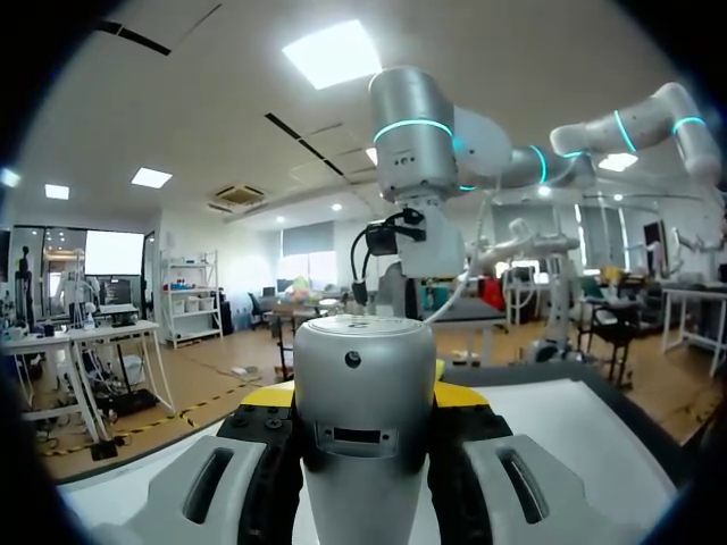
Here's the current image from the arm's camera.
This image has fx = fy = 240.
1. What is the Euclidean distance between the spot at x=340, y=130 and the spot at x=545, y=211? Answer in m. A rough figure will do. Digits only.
4.4
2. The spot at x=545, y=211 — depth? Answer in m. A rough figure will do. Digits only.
3.9
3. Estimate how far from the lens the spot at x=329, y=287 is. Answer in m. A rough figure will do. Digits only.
5.2
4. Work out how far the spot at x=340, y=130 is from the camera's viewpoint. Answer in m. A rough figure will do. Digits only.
2.3
